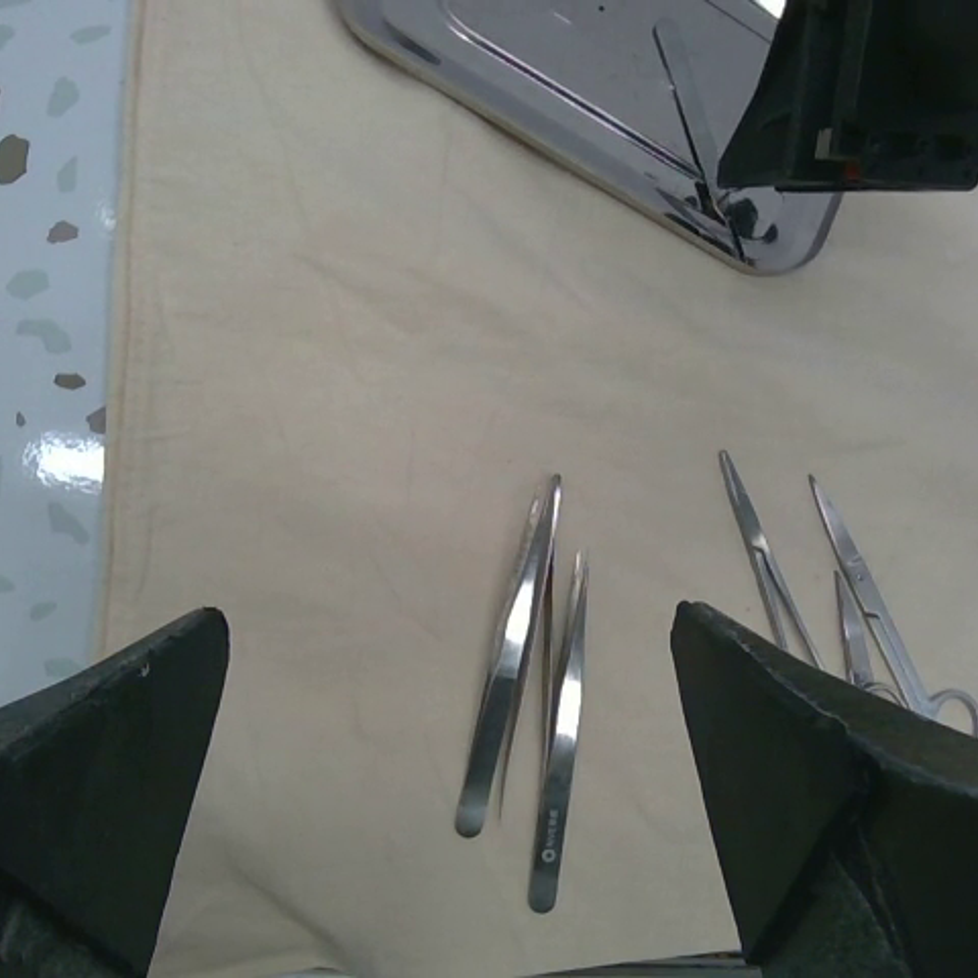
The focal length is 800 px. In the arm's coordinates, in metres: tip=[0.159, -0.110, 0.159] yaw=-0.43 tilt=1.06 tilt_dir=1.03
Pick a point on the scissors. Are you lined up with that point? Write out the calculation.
Scissors: pixel (891, 642)
Where the gripper would land if lowered vertically: (383, 644)
Offset right in the picture: about 0.214 m
Offset up in the picture: about 0.003 m
Picture right, in the arm's axes = (cos(yaw), sin(yaw)) = (cos(-0.43), sin(-0.43)) = (0.909, -0.417)
Picture up, in the arm's axes = (-sin(yaw), cos(yaw)) = (0.417, 0.909)
Move = offset right * picture right + offset up * picture up = 0.214 * (0.909, -0.417) + 0.003 * (0.417, 0.909) = (0.196, -0.087) m
New position = tip + move = (0.159, -0.110) + (0.196, -0.087) = (0.355, -0.197) m
Distance to move = sqrt(0.196^2 + (-0.087)^2) = 0.214 m
Lined up (within 0.02 m)? 0.214 >= 0.02, so no
